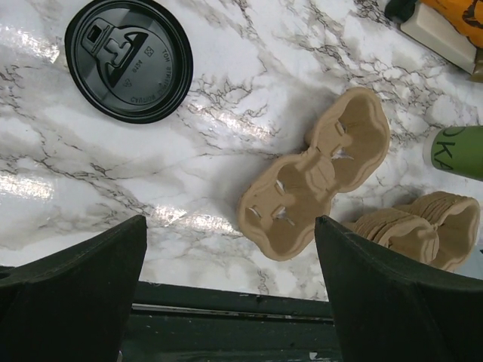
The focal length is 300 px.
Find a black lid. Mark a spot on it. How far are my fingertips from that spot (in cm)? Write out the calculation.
Where the fingertips would meet: at (230, 221), depth: about 14.9 cm
Black lid: at (128, 50), depth: about 22.6 cm
Ahead = object depth - fingertip depth = 22.6 - 14.9 = 7.7 cm
Right of the fingertips: about -8.2 cm
Down from the fingertips: about -12.2 cm
Distance = sqrt(ahead^2 + right^2 + down^2) = sqrt(7.7^2 + (-8.2)^2 + (-12.2)^2) = 16.6 cm
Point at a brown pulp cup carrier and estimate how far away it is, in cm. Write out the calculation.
Location: (348, 141)
Edge pixels: (253, 241), (382, 111)
Apparent span = sqrt((382 - 253)^2 + (241 - 111)^2) = 183 px
Actual span: about 20.8 cm
Depth = focal length * actual span / apparent span = 300 * 20.8 / 183 = 34.1 cm
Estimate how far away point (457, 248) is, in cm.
42.8
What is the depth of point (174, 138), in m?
0.287
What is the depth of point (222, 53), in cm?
28.9
